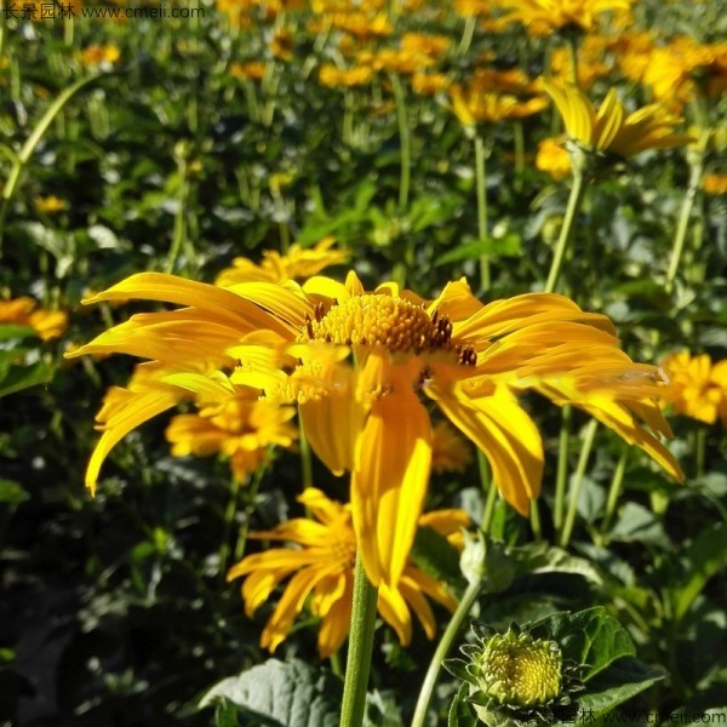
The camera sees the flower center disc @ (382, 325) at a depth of 16.0 centimeters.
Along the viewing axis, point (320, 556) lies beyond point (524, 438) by 9.1 centimeters.
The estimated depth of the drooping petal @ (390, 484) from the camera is 13.3 centimeters.
